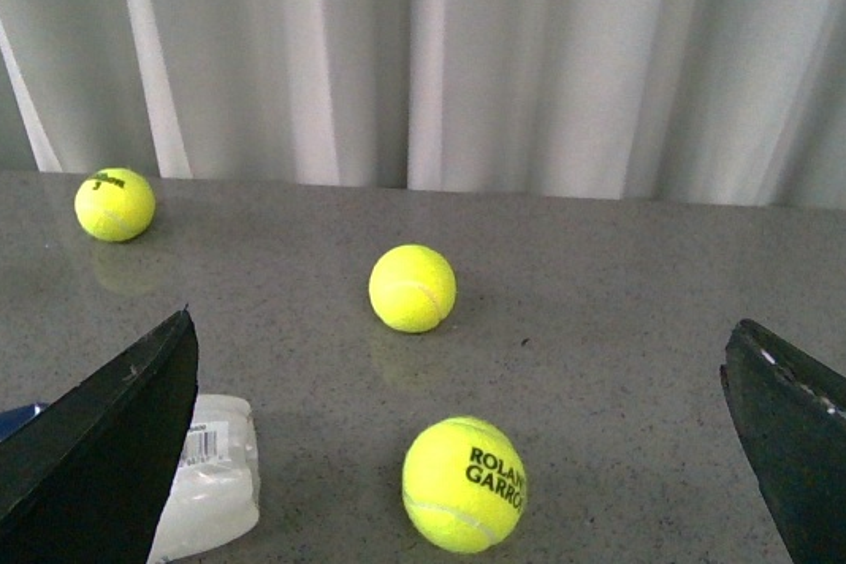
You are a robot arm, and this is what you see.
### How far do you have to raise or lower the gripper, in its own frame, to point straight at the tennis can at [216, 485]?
22.8cm down

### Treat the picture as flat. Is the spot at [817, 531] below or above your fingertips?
Below

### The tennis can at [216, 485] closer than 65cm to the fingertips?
Yes

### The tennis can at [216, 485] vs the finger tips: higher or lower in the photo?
Lower

